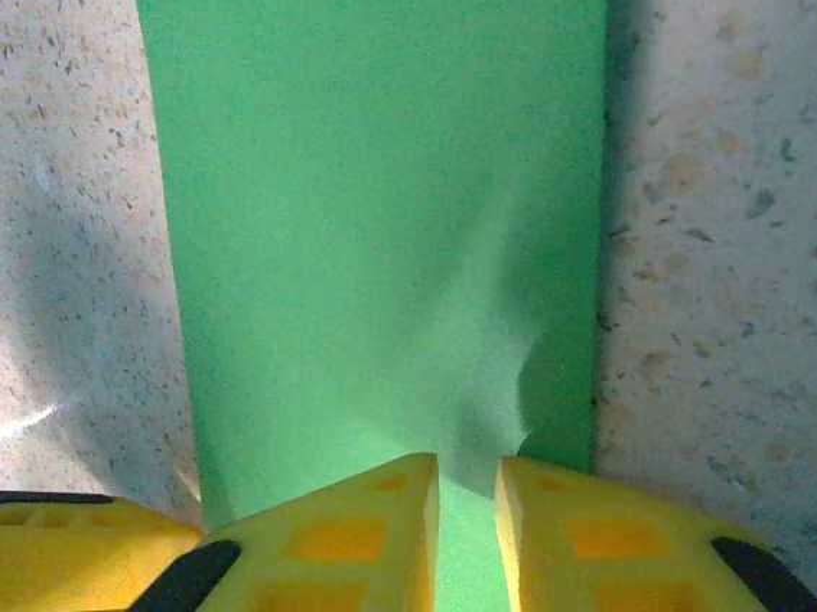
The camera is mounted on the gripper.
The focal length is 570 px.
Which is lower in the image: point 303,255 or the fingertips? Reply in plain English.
The fingertips are lower in the image.
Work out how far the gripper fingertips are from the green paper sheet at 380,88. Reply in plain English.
Straight-line range from the fingertips to the green paper sheet at 380,88: 0.063 m.
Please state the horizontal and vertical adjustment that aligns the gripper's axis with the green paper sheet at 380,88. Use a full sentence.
To line the gripper up with the green paper sheet at 380,88 in its own frame, it should move 0.014 m left and 0.060 m up.
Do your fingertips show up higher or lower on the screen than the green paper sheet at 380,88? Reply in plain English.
The fingertips are lower in the image.
